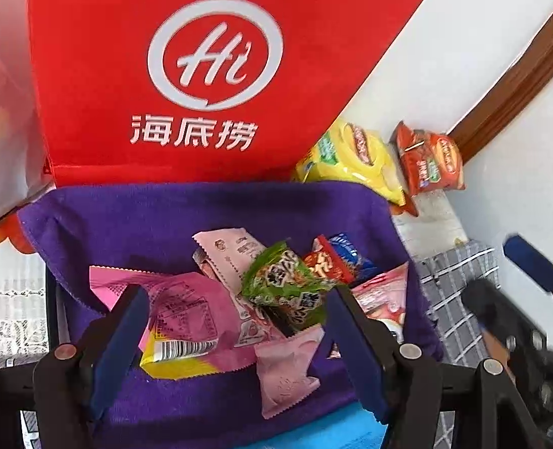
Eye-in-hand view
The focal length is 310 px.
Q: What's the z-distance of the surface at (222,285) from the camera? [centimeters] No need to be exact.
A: 20 cm
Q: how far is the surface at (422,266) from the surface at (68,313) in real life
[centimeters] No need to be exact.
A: 39 cm
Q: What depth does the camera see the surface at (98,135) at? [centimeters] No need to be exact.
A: 19 cm
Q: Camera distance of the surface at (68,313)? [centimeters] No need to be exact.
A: 18 cm
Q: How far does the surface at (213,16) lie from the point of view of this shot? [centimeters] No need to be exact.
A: 14 cm
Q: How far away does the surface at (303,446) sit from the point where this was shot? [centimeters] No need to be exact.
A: 16 cm
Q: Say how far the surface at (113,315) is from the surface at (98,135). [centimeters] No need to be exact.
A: 15 cm
